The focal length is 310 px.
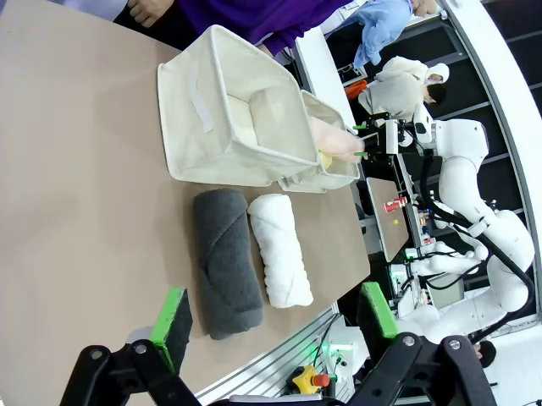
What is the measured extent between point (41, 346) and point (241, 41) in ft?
1.723

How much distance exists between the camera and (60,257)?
0.277m

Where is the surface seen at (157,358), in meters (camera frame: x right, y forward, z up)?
(-0.038, 0.091, -0.051)

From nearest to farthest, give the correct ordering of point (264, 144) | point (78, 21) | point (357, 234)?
point (78, 21)
point (264, 144)
point (357, 234)

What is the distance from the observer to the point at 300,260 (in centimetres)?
56.3

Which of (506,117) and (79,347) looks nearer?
(79,347)

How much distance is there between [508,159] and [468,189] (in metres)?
3.367

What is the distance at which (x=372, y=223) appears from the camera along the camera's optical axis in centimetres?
218.1

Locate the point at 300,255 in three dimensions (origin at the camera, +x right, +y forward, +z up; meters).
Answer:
(0.057, 0.567, -0.090)

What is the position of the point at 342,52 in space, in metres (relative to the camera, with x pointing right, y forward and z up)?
(0.522, 1.976, 1.121)

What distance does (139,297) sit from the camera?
34.9cm

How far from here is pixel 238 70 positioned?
55.0 cm

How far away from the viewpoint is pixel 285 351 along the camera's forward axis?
31.99 inches

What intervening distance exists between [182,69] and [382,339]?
0.479m

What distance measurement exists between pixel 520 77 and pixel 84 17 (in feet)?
13.453

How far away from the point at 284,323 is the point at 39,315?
457 millimetres

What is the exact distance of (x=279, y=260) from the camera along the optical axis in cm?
53.7

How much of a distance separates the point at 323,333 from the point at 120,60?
99.1 centimetres

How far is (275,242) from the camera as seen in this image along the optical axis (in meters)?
0.538

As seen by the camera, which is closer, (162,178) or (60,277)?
(60,277)

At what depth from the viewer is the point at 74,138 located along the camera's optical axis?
1.063ft

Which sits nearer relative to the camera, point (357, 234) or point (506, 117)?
point (357, 234)

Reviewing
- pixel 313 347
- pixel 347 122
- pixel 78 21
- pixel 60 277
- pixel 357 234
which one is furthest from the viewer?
pixel 347 122
